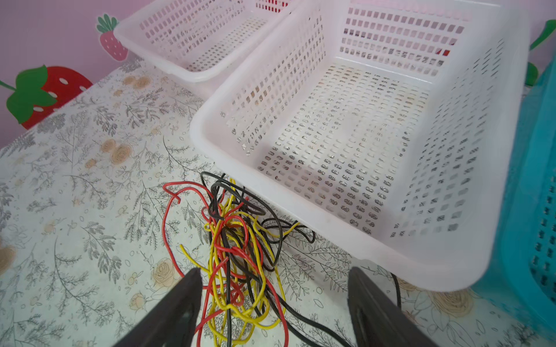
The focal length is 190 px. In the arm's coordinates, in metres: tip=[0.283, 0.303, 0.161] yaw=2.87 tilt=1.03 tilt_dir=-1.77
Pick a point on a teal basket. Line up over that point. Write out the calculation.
Teal basket: at (504, 283)
Spot straight below the gripper: (288, 291)
Error right in the image ≈ 0.161 m
Error up in the image ≈ 0.000 m
Image right, in the arm's axes = (cos(yaw), sin(yaw)) = (cos(2.87), sin(2.87)) = (-0.963, 0.268)
Image up, in the arm's axes = (-sin(yaw), cos(yaw)) = (-0.268, -0.963)
Move = error right * image right + error up * image up = 0.161 * (-0.963, 0.268) + 0.000 * (-0.268, -0.963) = (-0.155, 0.043) m
Target = tip + move = (0.283, 0.303) + (-0.155, 0.043) = (0.128, 0.346) m
Length of the move = sqrt((-0.155)^2 + 0.043^2) = 0.161 m
Lined up before the move (within 0.02 m)? 0.161 >= 0.02, so no
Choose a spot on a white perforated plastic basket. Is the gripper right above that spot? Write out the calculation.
White perforated plastic basket: at (360, 122)
Spot straight below the gripper: (288, 291)
Error right in the image ≈ 0.122 m
Error up in the image ≈ 0.210 m
Image right, in the arm's axes = (cos(yaw), sin(yaw)) = (cos(2.87), sin(2.87)) = (-0.963, 0.268)
Image up, in the arm's axes = (-sin(yaw), cos(yaw)) = (-0.268, -0.963)
Move = error right * image right + error up * image up = 0.122 * (-0.963, 0.268) + 0.210 * (-0.268, -0.963) = (-0.174, -0.170) m
Target = tip + move = (0.283, 0.303) + (-0.174, -0.170) = (0.109, 0.133) m
Length of the move = sqrt((-0.174)^2 + (-0.170)^2) = 0.243 m
Lined up (within 0.02 m)? 0.243 >= 0.02, so no
